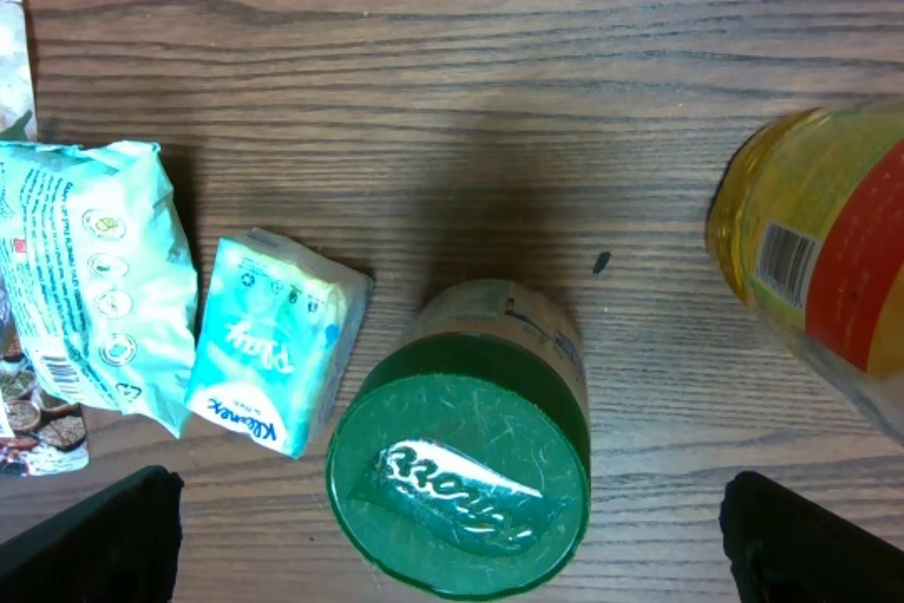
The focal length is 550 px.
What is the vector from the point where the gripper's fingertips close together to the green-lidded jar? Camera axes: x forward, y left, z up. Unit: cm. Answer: (3.3, 0.1, -0.9)
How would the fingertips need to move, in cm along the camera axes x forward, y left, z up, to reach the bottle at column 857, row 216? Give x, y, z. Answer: (0.6, -7.4, 5.0)
